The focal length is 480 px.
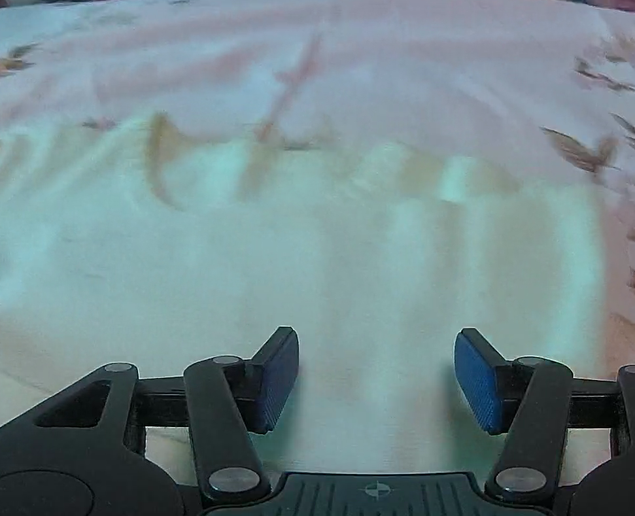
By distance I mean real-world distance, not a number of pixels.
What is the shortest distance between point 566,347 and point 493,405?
4.03 inches

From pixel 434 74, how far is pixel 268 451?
27.3cm

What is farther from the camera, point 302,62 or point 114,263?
point 302,62

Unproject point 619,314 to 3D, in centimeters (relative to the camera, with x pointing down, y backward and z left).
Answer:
(2.9, -19.7, -14.1)

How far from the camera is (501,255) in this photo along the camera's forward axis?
21.1 centimetres

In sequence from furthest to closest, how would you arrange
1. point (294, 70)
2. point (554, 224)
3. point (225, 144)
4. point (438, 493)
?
point (294, 70) > point (225, 144) > point (554, 224) > point (438, 493)

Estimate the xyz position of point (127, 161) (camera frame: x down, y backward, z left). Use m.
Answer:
(-0.057, -0.281, 0.118)

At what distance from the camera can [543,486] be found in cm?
5.5

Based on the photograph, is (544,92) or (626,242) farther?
(544,92)

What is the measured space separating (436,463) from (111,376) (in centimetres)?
11.8

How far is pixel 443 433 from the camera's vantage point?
0.165m

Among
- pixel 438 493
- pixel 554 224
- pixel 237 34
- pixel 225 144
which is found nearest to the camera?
pixel 438 493

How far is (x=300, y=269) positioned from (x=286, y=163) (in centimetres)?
7.6

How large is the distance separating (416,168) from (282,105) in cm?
10.9

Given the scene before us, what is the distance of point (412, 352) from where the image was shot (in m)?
0.187

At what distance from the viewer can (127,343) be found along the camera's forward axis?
7.90 inches

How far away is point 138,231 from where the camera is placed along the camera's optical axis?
24.2 centimetres

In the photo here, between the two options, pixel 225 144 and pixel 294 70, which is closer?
pixel 225 144

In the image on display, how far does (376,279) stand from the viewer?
0.690 feet

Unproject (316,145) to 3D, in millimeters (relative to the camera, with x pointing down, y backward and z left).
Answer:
(-65, -280, 1)

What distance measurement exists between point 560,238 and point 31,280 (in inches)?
10.59

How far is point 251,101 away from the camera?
1.036 ft

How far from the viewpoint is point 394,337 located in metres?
0.192
